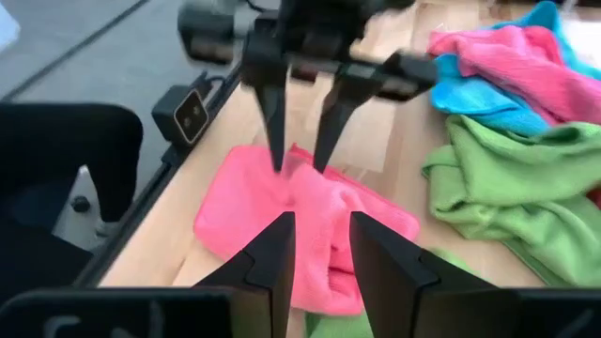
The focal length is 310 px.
Estimate depth: the green towel at pixel 512,181. [cm]
Answer: About 23.7 cm.
right shift needed to reach the blue towel at pixel 464,95?
Answer: Yep.
How much farther forward along the approach axis is the pink towel at pixel 251,193 than the fingertips? [cm]
Answer: About 11.8 cm.
My hand camera: how far up or down to the blue towel at pixel 464,95 from my aim? [cm]
Answer: 1.9 cm up.
How much lateral travel brings the tool tip in line with the pink towel at pixel 251,193? [cm]
Answer: 4.7 cm left.
You're trying to reach the green towel at pixel 512,181. Move left or right?
Answer: Right.
How far past the fingertips, in the pointing direction, is the blue towel at pixel 464,95? [cm]
Answer: About 23.0 cm.
